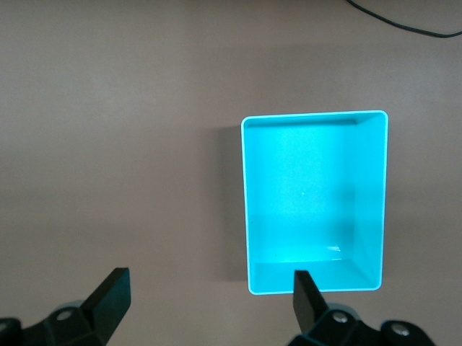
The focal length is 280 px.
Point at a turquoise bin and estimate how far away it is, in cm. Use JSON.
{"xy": [315, 167], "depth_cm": 57.1}
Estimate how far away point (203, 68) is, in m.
0.55
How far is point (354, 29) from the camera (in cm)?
52.8
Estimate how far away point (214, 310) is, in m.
0.63
